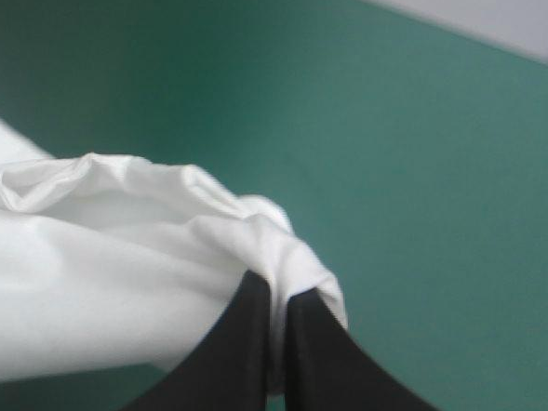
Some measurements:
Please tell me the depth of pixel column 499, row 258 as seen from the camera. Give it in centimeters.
47.8 centimeters.

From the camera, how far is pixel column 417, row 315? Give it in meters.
0.456 meters.

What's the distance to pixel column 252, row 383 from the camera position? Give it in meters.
0.073 meters.

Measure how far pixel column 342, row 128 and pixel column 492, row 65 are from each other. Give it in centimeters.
20.9 centimeters.

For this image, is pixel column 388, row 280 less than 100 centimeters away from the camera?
Yes.

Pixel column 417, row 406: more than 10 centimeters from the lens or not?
No.

